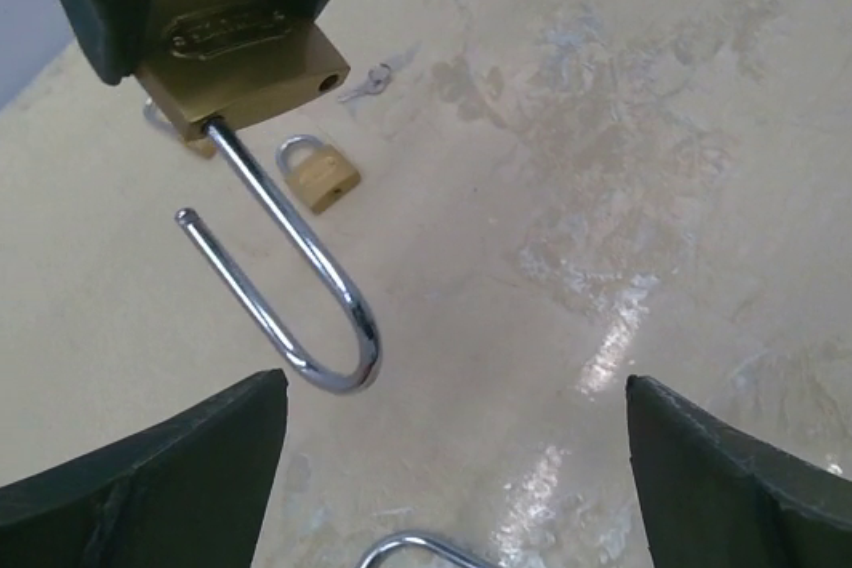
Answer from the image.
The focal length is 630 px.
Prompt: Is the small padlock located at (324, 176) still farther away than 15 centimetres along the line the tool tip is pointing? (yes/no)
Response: Yes

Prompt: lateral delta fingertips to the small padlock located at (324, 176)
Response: Left by 8.9 centimetres

